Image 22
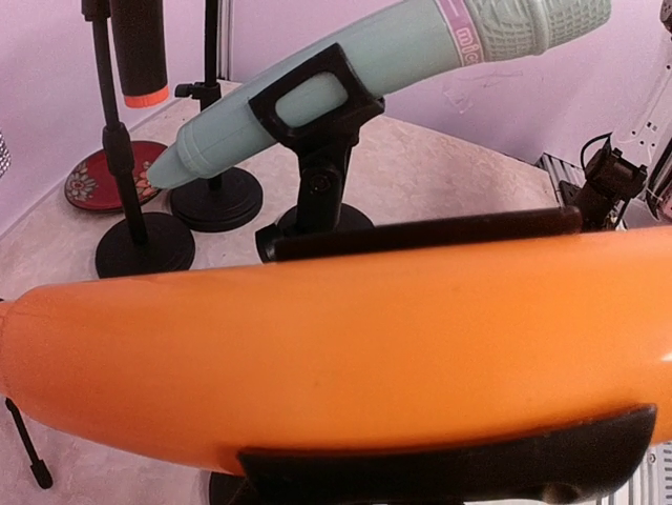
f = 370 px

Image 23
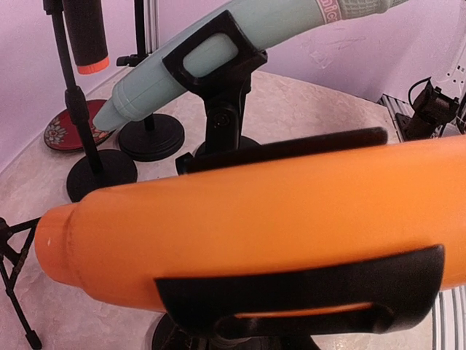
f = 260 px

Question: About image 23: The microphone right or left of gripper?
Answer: left

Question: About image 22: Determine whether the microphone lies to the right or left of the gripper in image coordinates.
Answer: left

